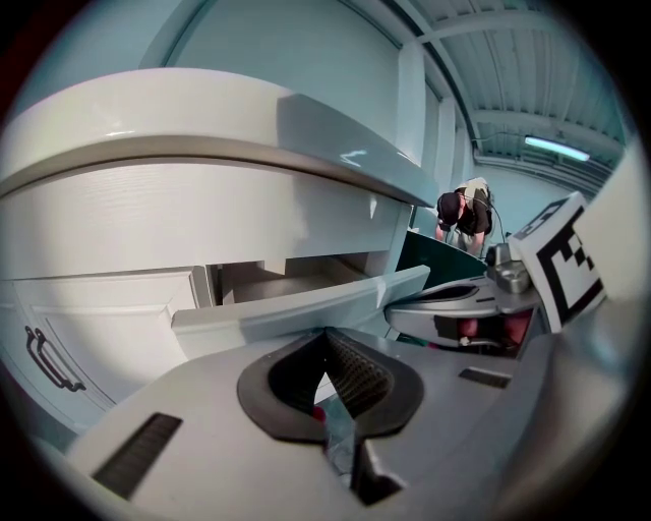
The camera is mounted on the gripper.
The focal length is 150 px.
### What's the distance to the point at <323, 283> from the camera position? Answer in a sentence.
It's 0.340 m away.

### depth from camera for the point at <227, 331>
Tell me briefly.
Around 0.078 m.

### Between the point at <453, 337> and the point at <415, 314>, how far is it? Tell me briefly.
0.035 m or so.

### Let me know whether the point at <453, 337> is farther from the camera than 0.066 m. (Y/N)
Y.

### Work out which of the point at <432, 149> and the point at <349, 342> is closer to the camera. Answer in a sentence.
The point at <349, 342> is closer.

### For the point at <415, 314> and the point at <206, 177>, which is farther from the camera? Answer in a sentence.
The farther one is the point at <415, 314>.

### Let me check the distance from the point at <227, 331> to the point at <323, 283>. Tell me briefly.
approx 0.269 m

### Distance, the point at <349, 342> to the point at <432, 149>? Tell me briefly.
Around 2.143 m, point to point.

